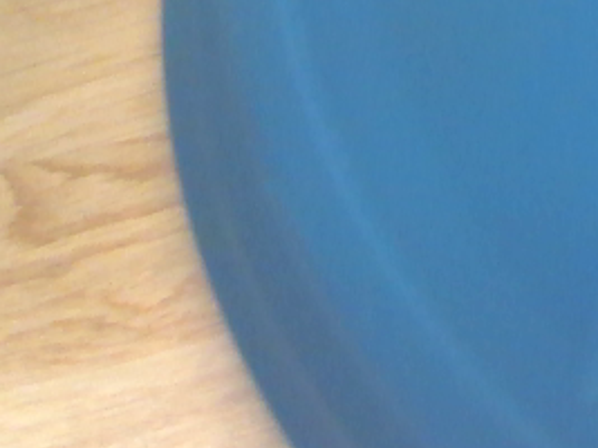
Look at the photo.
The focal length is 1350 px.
Q1. Please report the distance between the lens and the spot at pixel (10, 260). Report lengths in inches. Return JSON.
A1. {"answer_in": 12.8}

Q2. Guess how far the spot at pixel (144, 135) is from the lens. Report lengths in inches. Return JSON.
A2. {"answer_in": 13.0}

Q3. In this picture, how far from the camera is the spot at pixel (50, 131)? Report lengths in inches. Return JSON.
A3. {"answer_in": 13.1}

Q4. what depth is the spot at pixel (90, 260) at
Report lengths in inches. Return JSON.
A4. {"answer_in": 12.7}

Q5. Does the spot at pixel (27, 10) lie beyond 6 inches of the camera? Return JSON.
A5. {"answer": true}

Q6. What is the depth value of the spot at pixel (106, 1)? Report lengths in inches. Return JSON.
A6. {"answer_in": 13.4}

Q7. What distance is there between the spot at pixel (90, 260) and the spot at pixel (50, 131)? Report lengths in inches. Return JSON.
A7. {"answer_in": 1.3}

Q8. distance from camera to the spot at pixel (83, 359)? Report lengths in inches. Return JSON.
A8. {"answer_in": 12.5}

